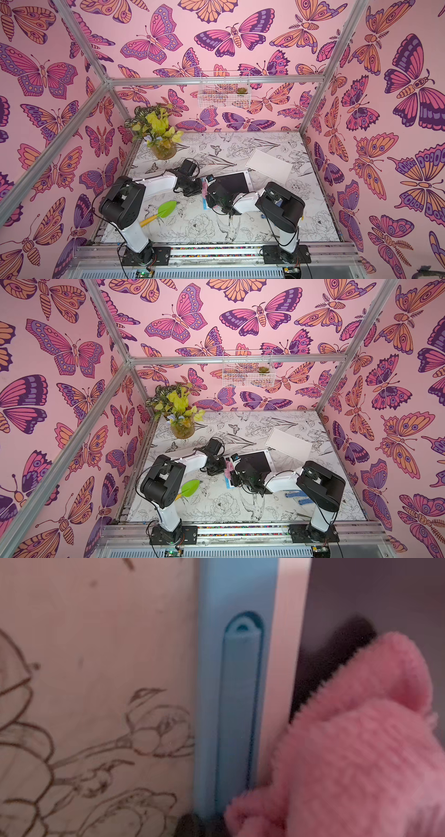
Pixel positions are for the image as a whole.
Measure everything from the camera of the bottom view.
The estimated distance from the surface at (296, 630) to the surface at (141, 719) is 3.6 centimetres.
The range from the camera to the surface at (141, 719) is 7.2 centimetres.
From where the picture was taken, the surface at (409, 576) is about 8.3 centimetres away.
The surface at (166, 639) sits 6.6 centimetres from the camera.
